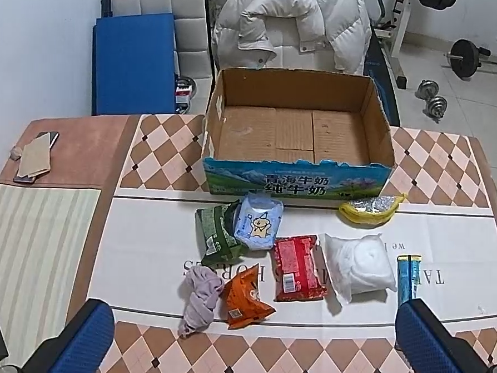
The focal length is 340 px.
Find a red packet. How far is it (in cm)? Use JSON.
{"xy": [299, 276], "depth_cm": 52.4}
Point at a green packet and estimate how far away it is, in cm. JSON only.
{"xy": [216, 233], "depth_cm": 54.4}
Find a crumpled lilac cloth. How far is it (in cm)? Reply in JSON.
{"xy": [200, 297], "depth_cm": 49.7}
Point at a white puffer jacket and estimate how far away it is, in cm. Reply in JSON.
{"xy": [291, 26], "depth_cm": 110.3}
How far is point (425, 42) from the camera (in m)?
2.123
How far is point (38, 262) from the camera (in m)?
0.556
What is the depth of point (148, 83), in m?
1.069
